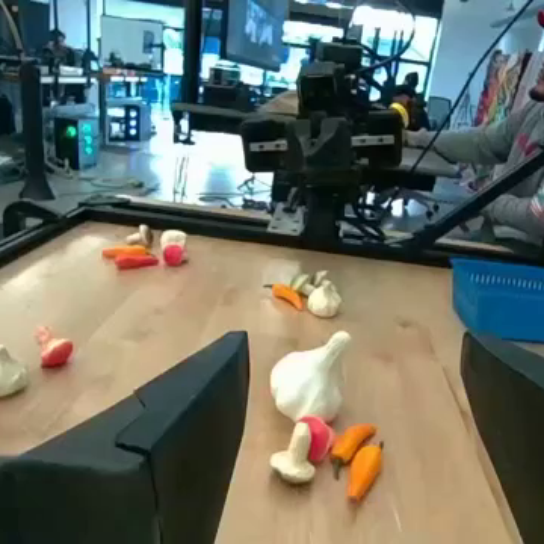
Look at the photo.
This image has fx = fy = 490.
Query: Along the gripper's pointing direction, how far is the fingertip plane from the larger garlic bulb at column 306, row 372 in millimeters? No need to be exact.
Result: 215 mm.
Query: Looking at the image, how far left or right of the fingertips is the larger garlic bulb at column 306, row 372 in millimeters? No need to be exact.
Result: Left: 15 mm.
Query: Which vertical adjustment, up or down in the camera picture, aims the jaws straight at the larger garlic bulb at column 306, row 372?
Result: Down.
